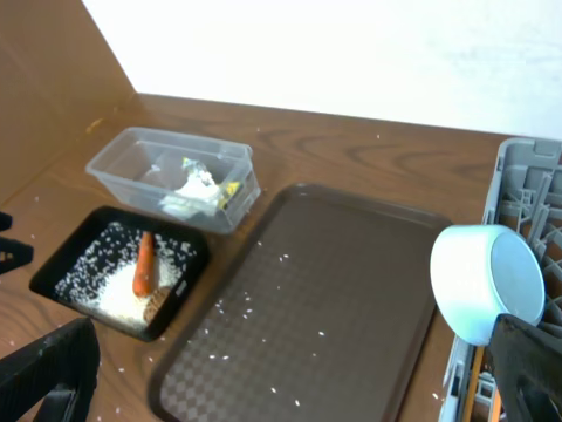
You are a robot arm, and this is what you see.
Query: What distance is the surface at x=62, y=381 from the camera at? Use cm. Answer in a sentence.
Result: From the viewpoint of this photo, the surface at x=62, y=381 is 8.1 cm away.
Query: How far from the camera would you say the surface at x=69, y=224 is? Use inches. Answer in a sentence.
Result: The z-distance from the camera to the surface at x=69, y=224 is 30.7 in.
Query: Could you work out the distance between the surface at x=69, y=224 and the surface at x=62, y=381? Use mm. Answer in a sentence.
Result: The 3D distance between the surface at x=69, y=224 and the surface at x=62, y=381 comes to 794 mm.
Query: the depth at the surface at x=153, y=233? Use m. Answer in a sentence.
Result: The z-distance from the camera to the surface at x=153, y=233 is 0.690 m.
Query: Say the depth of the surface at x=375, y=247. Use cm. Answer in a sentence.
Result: The surface at x=375, y=247 sits 55.1 cm from the camera.
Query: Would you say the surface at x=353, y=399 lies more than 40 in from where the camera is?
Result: no
